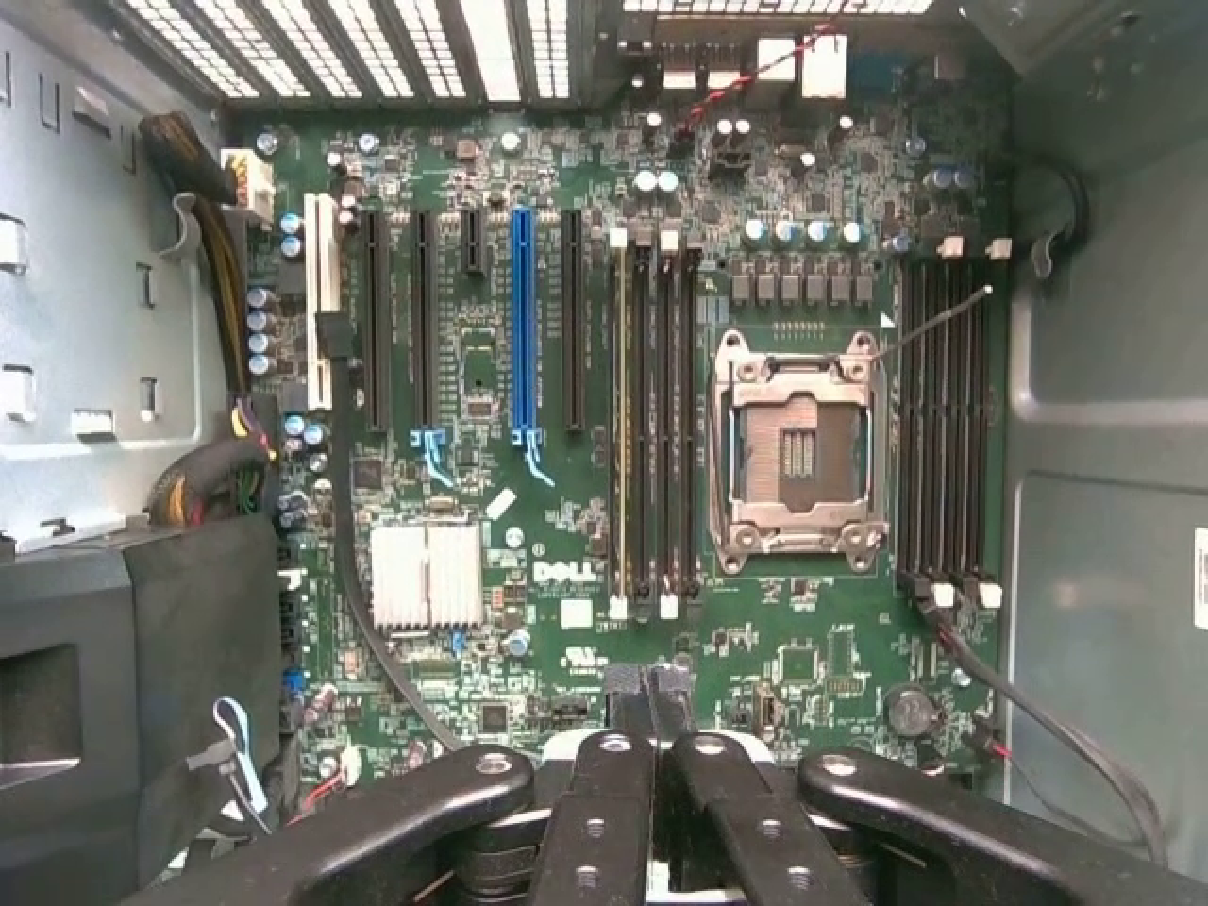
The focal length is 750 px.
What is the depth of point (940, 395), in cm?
31.8
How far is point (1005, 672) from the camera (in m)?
0.32
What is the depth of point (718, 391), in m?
0.32
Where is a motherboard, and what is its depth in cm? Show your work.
Location: (652, 438)
Opposite edges: (282, 430), (1001, 424)
Size in pixels = √((1001 − 282)² + (430 − 424)²) = 719 px
Physical size ≈ 30.5 cm
Distance = focal length × physical size ÷ size in pixels = 750 × 30.5 ÷ 719 = 31.8 cm
